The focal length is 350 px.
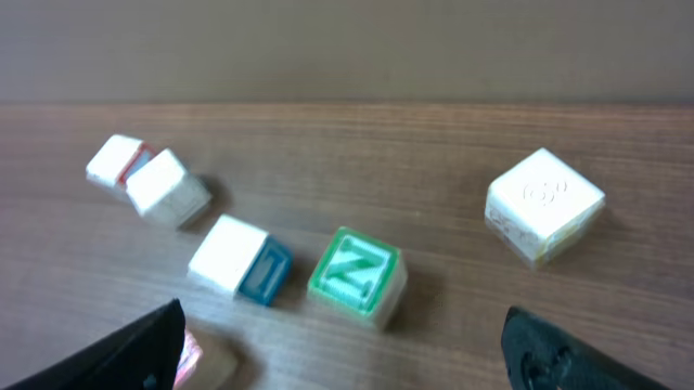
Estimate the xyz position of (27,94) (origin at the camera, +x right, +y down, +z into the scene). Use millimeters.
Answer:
(-302, -95, 333)

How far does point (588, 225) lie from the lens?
158 mm

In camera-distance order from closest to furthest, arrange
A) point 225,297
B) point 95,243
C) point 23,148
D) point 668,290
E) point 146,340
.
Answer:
1. point 146,340
2. point 668,290
3. point 225,297
4. point 95,243
5. point 23,148

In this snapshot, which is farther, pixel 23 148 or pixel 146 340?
pixel 23 148

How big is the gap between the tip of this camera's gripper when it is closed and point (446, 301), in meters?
0.078

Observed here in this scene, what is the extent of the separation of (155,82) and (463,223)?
9.58 inches

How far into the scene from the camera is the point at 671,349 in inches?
5.06

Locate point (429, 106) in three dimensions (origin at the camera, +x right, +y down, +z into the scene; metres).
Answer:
(0.053, -0.053, 0.215)

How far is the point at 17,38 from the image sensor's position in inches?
10.31

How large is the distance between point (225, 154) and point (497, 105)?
176mm

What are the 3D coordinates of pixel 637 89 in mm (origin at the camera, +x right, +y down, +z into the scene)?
(144, -51, 171)

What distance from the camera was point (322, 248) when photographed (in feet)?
0.605

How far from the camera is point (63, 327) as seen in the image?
0.199 m

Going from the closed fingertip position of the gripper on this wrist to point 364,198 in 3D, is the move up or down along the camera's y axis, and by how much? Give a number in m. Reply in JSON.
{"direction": "up", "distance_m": 0.032}

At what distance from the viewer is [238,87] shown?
0.246 meters

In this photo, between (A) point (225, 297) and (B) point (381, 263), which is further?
(A) point (225, 297)

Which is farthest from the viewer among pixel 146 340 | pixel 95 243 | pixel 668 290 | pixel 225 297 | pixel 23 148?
pixel 23 148

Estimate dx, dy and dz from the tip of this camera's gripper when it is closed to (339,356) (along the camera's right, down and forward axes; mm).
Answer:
(-1, 37, 60)

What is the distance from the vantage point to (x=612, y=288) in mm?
143

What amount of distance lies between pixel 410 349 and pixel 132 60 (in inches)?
10.31

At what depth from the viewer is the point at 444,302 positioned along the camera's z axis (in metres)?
0.156

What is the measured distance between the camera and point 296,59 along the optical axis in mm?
210

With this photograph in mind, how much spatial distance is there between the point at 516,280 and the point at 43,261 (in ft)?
0.933

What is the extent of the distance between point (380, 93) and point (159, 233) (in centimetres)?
16.2

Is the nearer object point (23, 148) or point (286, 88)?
point (286, 88)

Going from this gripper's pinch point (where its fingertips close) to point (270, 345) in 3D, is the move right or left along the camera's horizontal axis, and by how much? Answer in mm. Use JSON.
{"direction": "left", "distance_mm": 34}

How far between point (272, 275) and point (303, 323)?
0.027 metres
